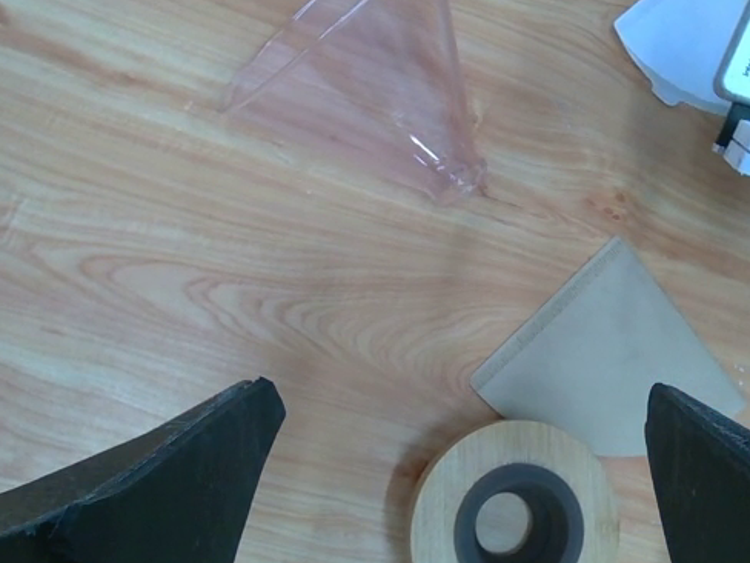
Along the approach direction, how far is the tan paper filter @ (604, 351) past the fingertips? About 12.3 centimetres
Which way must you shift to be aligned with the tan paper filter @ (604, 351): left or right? Right
